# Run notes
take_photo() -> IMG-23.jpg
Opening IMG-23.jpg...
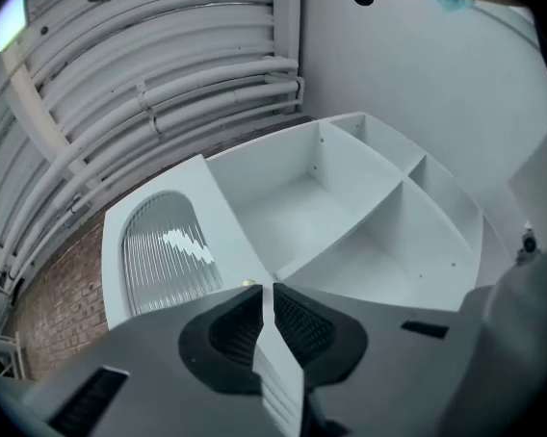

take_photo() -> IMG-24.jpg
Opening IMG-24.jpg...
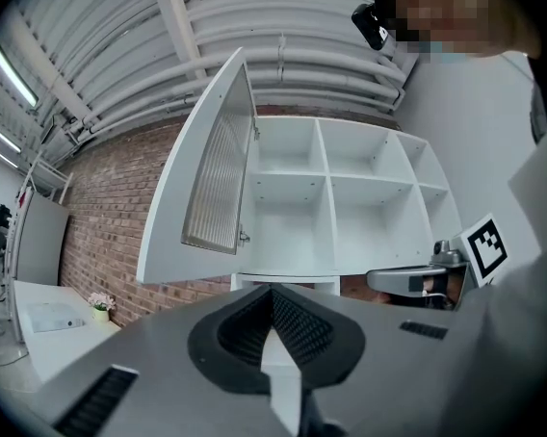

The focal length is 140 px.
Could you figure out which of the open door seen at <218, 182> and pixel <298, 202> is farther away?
Pixel <298, 202>

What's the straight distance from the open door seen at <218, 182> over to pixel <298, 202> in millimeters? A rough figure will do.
479 mm

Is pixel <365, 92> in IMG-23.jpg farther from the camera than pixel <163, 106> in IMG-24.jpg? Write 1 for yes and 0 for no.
0

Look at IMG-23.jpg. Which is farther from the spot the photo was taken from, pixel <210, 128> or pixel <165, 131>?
Pixel <210, 128>

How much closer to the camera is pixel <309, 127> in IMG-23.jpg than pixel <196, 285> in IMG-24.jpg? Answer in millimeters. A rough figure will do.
221 mm

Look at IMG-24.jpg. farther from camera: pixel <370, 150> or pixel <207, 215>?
Pixel <370, 150>

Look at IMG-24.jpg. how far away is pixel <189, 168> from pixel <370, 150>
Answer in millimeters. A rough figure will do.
901 mm

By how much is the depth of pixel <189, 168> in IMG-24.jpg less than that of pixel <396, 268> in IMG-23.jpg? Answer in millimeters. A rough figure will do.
242 mm

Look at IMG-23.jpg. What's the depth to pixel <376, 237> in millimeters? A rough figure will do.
455 mm

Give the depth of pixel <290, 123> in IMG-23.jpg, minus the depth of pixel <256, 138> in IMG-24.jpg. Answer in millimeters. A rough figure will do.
464 mm

